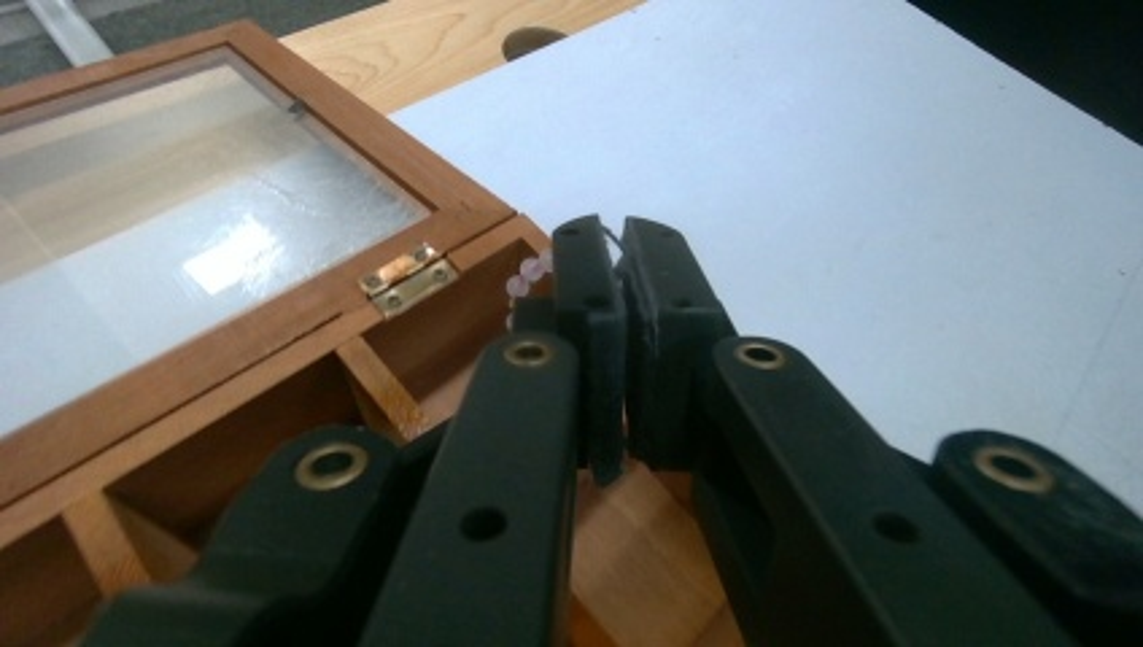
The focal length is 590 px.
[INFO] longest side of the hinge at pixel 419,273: 2.4 cm.
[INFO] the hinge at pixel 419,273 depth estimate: 16.8 cm.
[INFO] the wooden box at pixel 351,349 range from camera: 15.0 cm.
